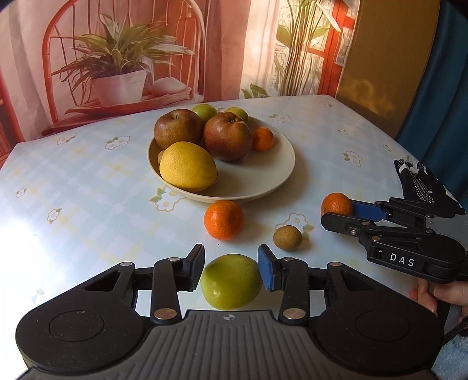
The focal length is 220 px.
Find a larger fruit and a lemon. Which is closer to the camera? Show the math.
Larger fruit: pixel (230, 280), depth ≈ 13.5 cm
Lemon: pixel (187, 166), depth ≈ 21.8 cm
Compare the depths: 13.5 < 21.8
Closer: larger fruit
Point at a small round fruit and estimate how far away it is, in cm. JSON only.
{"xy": [287, 237], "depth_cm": 20.0}
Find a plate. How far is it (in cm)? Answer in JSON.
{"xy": [280, 163], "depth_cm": 28.7}
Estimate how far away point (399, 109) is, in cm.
60.3
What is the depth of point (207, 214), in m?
0.20
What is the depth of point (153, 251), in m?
0.20
